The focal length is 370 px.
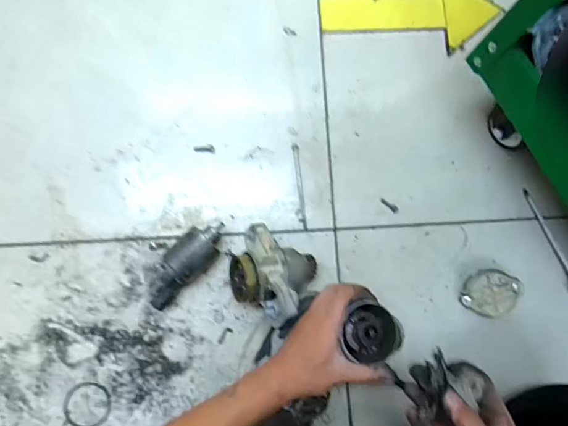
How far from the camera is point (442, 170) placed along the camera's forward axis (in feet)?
1.849

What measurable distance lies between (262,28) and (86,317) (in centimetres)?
49.4

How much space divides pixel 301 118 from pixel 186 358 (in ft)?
1.244

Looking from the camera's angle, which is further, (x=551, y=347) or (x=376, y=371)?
(x=551, y=347)

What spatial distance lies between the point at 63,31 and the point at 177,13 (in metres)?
0.170

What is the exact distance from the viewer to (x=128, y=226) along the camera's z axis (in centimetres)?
52.5

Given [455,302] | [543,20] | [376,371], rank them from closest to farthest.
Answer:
[376,371] → [543,20] → [455,302]

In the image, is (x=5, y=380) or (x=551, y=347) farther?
(x=551, y=347)

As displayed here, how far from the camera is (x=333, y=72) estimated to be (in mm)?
578

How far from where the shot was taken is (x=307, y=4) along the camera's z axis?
0.588 m

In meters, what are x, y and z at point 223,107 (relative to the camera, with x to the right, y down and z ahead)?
(-0.089, -0.156, 0.550)

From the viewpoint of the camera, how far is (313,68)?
0.576 meters

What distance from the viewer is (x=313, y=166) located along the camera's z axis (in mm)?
555

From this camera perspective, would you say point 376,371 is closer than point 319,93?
Yes

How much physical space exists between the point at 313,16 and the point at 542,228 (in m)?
0.474

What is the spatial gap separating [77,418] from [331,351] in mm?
358

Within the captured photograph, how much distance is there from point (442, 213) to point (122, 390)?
51.2 centimetres

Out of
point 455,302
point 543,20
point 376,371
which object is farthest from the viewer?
point 455,302

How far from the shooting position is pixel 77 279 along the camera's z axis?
1.691 feet

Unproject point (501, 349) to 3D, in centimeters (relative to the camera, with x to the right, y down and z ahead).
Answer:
(31.2, 19.6, 53.4)

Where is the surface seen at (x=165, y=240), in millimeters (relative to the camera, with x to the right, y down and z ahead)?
(-166, 39, 523)

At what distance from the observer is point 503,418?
0.324 meters

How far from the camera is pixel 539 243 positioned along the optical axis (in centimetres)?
54.7
